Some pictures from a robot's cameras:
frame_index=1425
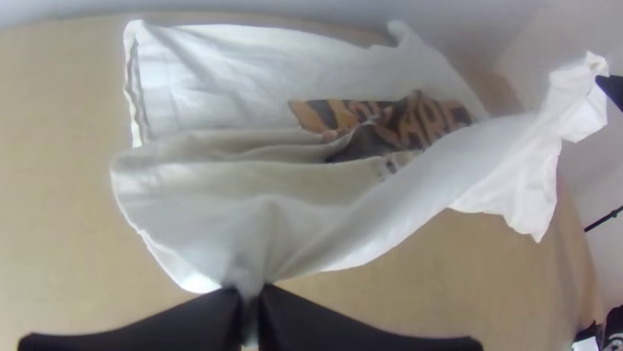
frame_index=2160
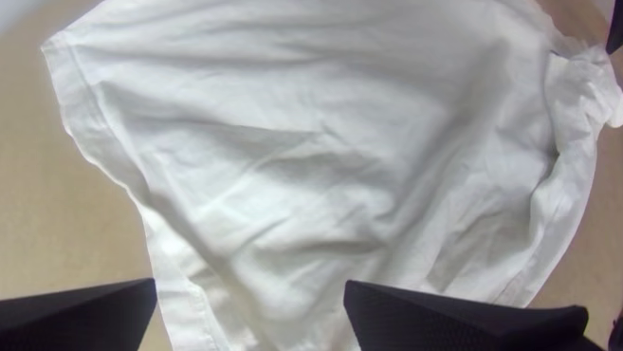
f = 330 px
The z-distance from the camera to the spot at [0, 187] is 20 cm.
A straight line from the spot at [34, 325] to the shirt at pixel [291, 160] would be 19 cm long.
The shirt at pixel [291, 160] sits 22 cm from the camera.
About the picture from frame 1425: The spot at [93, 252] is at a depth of 21 cm.
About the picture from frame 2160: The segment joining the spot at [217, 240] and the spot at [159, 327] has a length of 7 cm.
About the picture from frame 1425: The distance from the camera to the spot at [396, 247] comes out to 33 cm.
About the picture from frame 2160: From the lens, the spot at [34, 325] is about 4 cm away.
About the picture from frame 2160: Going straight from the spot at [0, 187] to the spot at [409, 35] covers 41 cm.
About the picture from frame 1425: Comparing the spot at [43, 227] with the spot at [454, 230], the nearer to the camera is the spot at [43, 227].
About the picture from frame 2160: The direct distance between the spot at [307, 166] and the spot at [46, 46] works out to 31 cm.
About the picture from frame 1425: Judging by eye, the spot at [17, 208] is 19 cm from the camera.
